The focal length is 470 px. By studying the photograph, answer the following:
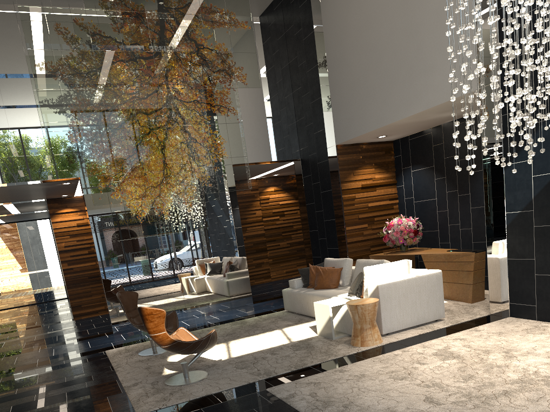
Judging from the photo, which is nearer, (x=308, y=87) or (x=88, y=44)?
(x=88, y=44)

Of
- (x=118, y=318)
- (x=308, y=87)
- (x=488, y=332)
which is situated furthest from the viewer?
(x=308, y=87)

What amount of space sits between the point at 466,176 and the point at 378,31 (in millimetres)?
2607

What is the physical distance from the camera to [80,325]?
9756 millimetres

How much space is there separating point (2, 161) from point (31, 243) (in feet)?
30.1

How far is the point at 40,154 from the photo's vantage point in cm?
815

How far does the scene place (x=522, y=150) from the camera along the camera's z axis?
5.58m

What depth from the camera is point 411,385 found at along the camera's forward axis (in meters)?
3.87

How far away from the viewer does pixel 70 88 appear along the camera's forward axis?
7.60 meters

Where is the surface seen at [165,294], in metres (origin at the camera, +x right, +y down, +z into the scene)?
(-2.09, 1.65, 8.74)

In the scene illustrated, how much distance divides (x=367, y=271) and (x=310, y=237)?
4.34 m

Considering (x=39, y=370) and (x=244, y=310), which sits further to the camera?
(x=244, y=310)

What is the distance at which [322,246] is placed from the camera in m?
9.74

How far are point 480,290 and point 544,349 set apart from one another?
2529 millimetres

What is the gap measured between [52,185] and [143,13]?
3335 mm

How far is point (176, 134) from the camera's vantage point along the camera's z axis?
8.21m

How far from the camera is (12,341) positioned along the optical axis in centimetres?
889

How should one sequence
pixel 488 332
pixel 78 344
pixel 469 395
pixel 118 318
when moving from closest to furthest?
pixel 469 395, pixel 488 332, pixel 78 344, pixel 118 318

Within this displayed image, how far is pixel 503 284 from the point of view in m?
5.81

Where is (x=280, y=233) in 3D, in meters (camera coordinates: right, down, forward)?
(0.16, 0.75, 13.13)

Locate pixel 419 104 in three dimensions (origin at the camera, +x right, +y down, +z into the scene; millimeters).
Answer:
(2021, -1373, 7021)

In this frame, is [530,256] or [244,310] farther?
[244,310]

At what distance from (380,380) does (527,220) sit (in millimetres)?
2802
